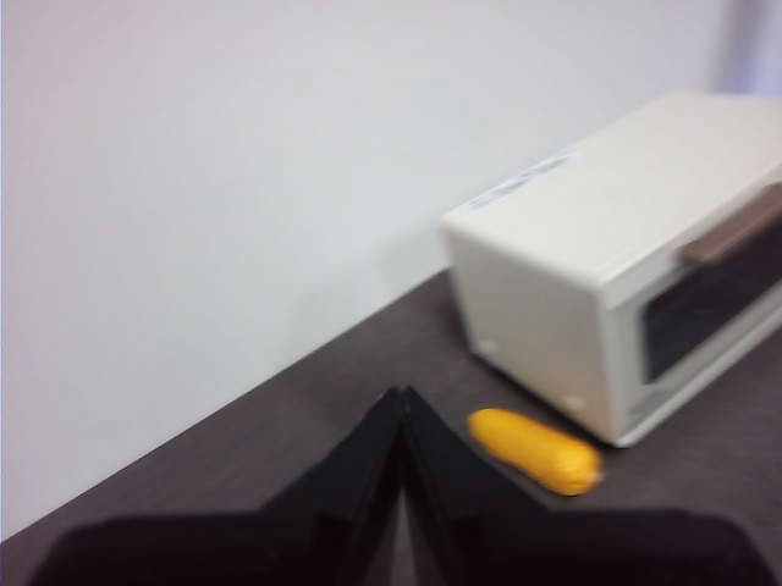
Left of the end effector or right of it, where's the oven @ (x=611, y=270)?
right

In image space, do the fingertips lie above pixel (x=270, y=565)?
yes

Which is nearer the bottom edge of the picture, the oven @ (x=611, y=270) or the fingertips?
the fingertips

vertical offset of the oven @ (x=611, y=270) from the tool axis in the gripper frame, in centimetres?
6 centimetres down

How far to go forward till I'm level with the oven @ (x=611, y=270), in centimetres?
30 centimetres

